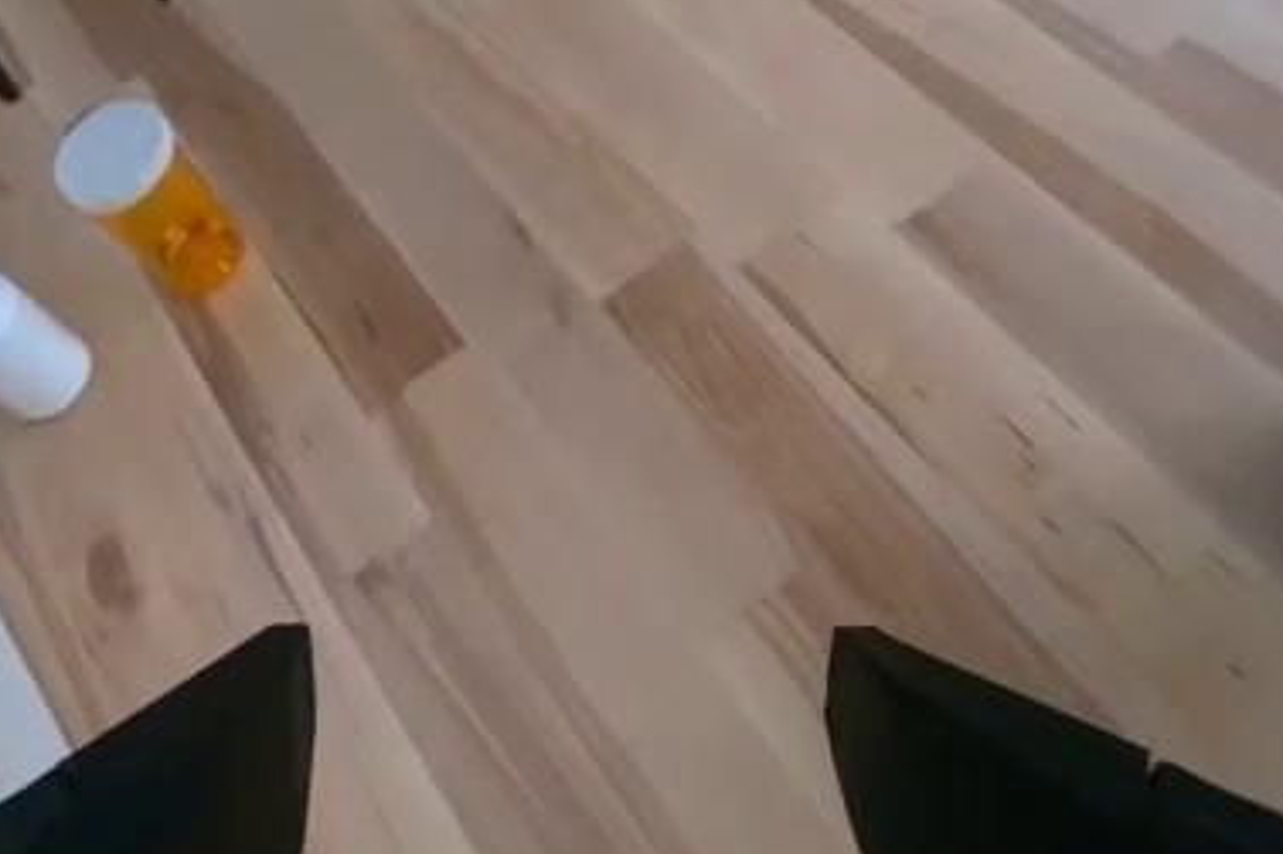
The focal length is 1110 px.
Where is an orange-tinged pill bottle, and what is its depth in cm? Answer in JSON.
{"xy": [134, 185], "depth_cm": 38.1}
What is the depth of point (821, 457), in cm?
33.8
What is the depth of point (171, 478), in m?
0.41
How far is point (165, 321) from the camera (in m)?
0.44
